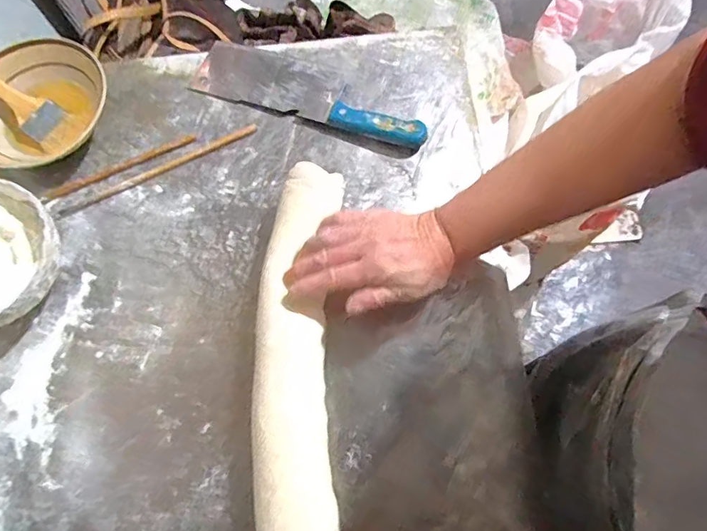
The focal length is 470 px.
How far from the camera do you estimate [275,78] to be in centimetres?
56.9

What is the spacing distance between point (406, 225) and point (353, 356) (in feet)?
0.499

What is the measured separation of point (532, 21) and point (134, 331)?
1.473 m

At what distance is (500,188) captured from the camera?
15.13 inches

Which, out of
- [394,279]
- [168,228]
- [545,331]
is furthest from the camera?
[545,331]

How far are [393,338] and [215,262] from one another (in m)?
0.206

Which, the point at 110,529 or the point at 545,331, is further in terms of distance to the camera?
the point at 545,331

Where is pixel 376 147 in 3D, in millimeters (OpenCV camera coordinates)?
(27, -134, 538)

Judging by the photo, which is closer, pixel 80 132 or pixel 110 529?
pixel 110 529

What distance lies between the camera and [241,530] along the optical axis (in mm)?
436

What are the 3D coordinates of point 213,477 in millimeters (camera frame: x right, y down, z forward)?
(-134, 204, 452)

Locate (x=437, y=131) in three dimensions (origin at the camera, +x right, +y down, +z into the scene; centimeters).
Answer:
(9.7, -15.4, 54.5)

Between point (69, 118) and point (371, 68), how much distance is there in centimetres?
35.4

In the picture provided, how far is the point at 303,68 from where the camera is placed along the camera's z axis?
1.874 ft

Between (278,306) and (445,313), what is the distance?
0.569 ft

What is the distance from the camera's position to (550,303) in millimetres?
1232

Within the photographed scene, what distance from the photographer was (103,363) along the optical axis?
1.581 ft

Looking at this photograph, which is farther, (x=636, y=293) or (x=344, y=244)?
(x=636, y=293)

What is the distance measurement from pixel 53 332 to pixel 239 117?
1.013ft

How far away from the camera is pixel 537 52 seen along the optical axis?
1.024 m

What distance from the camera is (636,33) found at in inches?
40.96

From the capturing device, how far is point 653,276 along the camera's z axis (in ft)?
4.068

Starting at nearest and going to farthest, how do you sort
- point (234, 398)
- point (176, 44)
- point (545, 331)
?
point (234, 398), point (176, 44), point (545, 331)
